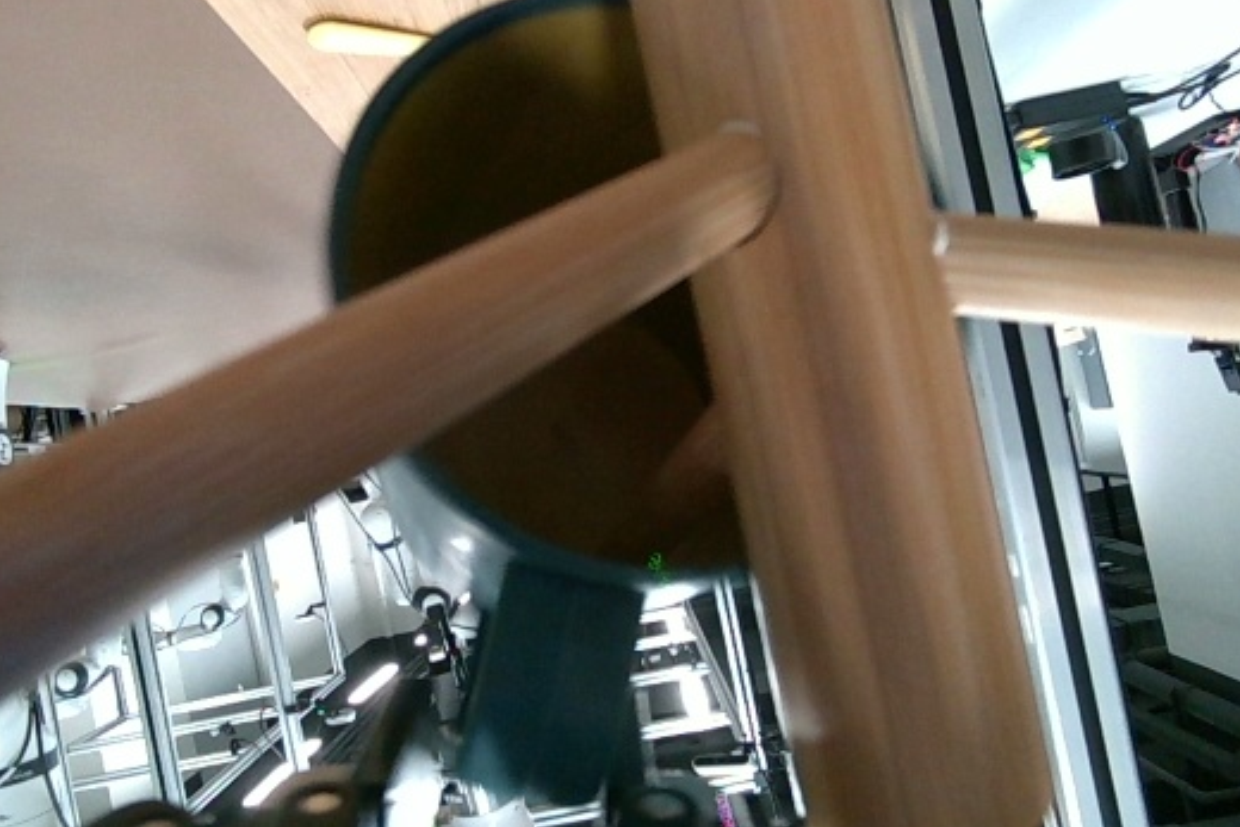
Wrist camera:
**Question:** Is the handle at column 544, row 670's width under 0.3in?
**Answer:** no

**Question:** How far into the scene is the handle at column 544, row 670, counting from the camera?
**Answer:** The camera is 106mm from the handle at column 544, row 670.

